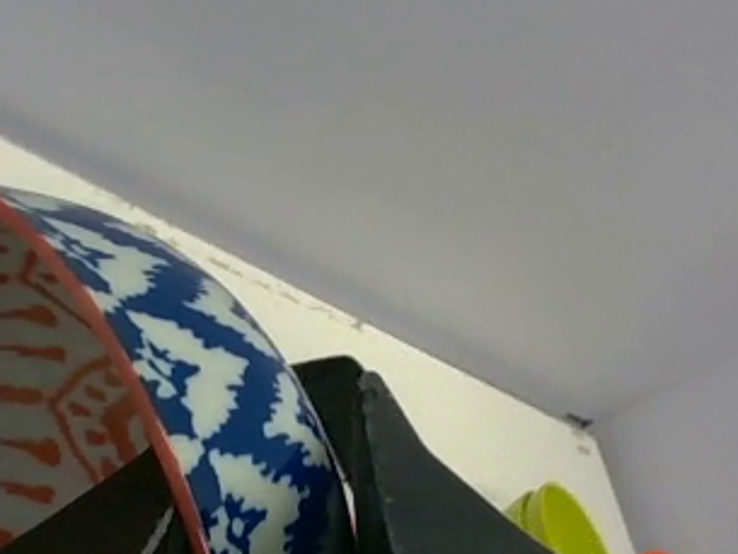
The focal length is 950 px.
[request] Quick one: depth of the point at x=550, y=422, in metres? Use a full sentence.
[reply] The distance from the camera to the point at x=550, y=422 is 1.018 metres.
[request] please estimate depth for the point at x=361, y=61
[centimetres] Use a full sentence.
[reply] The point at x=361, y=61 has a depth from the camera of 59.9 centimetres.
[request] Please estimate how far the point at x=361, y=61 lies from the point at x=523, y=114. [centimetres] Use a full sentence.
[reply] Taking depth into account, the point at x=361, y=61 and the point at x=523, y=114 are 13.8 centimetres apart.
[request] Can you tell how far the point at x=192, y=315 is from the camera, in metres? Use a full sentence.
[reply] The range from the camera to the point at x=192, y=315 is 0.116 metres.
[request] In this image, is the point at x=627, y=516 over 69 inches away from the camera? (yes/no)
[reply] No
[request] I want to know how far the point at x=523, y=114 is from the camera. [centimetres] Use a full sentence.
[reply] In camera coordinates, the point at x=523, y=114 has a depth of 67.3 centimetres.
